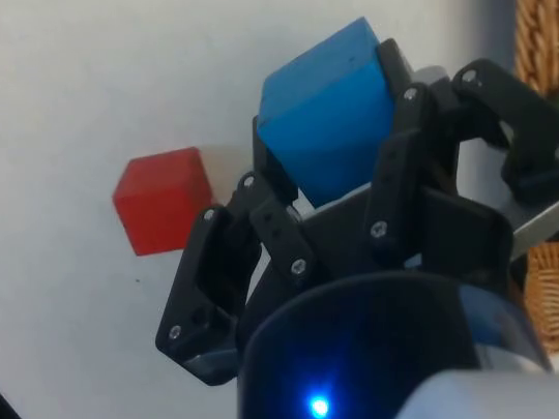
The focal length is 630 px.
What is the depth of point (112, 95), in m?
0.408
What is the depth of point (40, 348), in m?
0.534
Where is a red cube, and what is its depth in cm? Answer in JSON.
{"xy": [164, 190], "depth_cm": 38.4}
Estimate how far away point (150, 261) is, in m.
0.478
